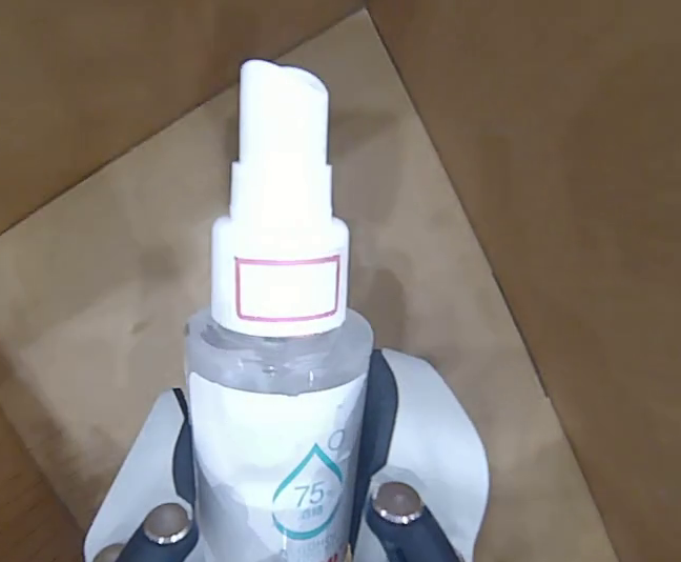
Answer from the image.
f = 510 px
[request] Depth estimate for the point at <430, 154>, please. (Unit: mm)
[reply] 220 millimetres
[request] In this photo, does the point at <139, 405> lie less than 520 millimetres from the point the shot was taken from?
[reply] yes
[request] camera to the point at <12, 211> distance pls
(Unit: mm)
[reply] 202 millimetres
[request] Does the point at <446, 7> lie beyond 380 millimetres of the camera?
[reply] no
